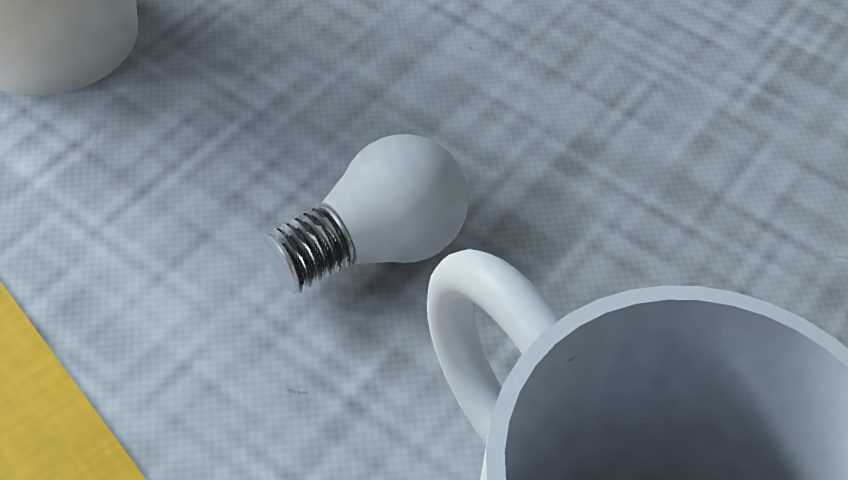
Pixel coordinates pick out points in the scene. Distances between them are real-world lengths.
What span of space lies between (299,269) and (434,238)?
3.4 centimetres

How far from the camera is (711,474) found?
0.25 m

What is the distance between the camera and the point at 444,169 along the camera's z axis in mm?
283

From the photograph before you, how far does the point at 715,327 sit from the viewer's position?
209mm

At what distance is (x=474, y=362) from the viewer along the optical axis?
0.25 metres

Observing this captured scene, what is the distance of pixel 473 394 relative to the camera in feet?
0.82

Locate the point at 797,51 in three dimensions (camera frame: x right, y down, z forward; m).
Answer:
(0.114, -0.057, 0.354)

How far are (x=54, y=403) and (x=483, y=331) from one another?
10.4 centimetres

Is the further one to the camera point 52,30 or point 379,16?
point 379,16

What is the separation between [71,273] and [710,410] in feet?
0.53

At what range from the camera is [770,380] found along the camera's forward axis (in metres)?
0.21

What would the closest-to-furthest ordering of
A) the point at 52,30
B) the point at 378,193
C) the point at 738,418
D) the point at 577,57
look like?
the point at 738,418 → the point at 378,193 → the point at 52,30 → the point at 577,57

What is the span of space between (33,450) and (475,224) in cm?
12.4

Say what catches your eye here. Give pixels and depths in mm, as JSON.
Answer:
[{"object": "bulb", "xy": [375, 213], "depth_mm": 279}]

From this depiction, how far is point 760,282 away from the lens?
0.30 m

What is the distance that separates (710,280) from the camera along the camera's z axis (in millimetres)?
302

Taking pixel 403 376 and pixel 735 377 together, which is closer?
pixel 735 377

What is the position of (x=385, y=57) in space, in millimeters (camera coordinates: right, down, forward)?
(-11, -54, 346)
